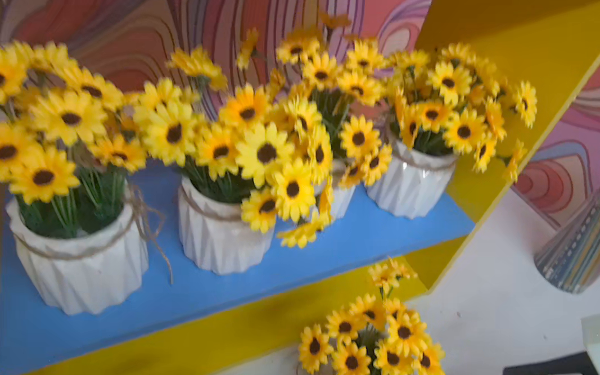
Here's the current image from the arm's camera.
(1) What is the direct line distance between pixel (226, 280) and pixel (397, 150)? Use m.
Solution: Roughly 0.217 m
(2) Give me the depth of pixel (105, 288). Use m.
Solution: Roughly 0.276 m
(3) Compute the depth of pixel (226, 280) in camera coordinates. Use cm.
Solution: Roughly 33.8 cm
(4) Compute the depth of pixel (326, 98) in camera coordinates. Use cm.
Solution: Roughly 37.5 cm
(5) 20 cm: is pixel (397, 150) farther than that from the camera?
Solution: Yes
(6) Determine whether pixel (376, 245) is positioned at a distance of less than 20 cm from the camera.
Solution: No
